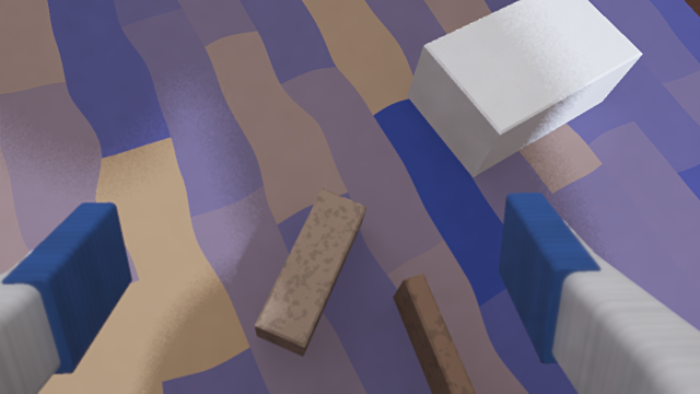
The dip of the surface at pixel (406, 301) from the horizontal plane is 90°.
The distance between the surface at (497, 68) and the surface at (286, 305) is 11 cm.
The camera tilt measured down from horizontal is 63°.
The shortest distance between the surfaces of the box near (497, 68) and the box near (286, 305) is 5 cm.
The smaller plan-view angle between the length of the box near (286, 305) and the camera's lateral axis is 68°.
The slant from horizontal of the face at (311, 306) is 0°.
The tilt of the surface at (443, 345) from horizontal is 0°.
